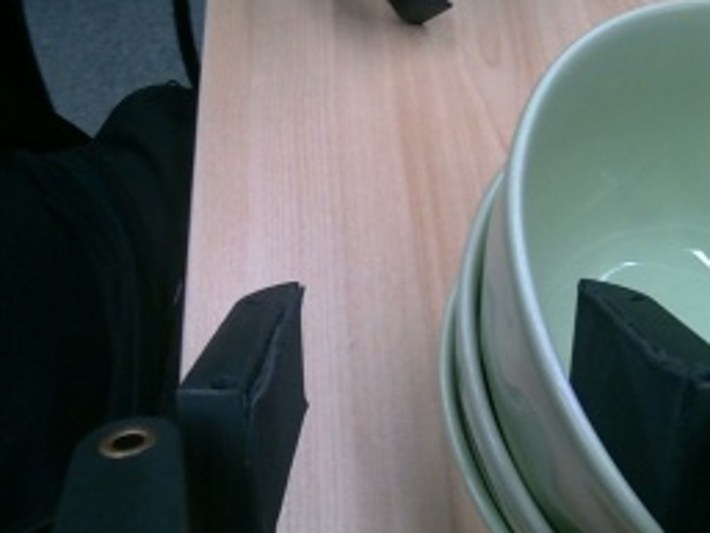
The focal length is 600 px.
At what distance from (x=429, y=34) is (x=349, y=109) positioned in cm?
5.5

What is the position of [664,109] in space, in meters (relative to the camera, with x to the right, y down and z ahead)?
(0.070, -0.036, 0.133)

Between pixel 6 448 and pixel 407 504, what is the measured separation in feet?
0.441

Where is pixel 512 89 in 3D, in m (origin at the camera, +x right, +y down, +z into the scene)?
(0.066, -0.074, 0.248)

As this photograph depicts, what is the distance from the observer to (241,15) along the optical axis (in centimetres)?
28.4

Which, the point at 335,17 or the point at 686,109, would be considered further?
the point at 335,17

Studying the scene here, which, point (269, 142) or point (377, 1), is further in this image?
point (377, 1)

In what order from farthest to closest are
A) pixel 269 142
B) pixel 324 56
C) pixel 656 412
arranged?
pixel 324 56, pixel 269 142, pixel 656 412

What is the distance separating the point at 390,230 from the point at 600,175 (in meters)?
0.091

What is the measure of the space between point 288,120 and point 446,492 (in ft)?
0.518

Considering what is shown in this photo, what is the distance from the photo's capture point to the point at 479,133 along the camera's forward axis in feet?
0.783

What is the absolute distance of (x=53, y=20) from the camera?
51.92 inches

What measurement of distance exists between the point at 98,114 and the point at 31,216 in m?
1.015

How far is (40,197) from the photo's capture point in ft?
0.941

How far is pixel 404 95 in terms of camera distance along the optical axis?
25.2cm

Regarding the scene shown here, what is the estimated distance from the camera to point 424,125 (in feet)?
0.798

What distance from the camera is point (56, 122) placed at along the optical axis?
42.1 centimetres

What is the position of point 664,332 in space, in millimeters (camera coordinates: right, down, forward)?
(42, 9, 78)

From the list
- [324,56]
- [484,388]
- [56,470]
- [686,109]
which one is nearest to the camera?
[484,388]

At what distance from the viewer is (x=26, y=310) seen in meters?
0.231

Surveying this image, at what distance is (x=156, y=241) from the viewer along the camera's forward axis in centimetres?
30.0

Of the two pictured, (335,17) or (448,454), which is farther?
(335,17)
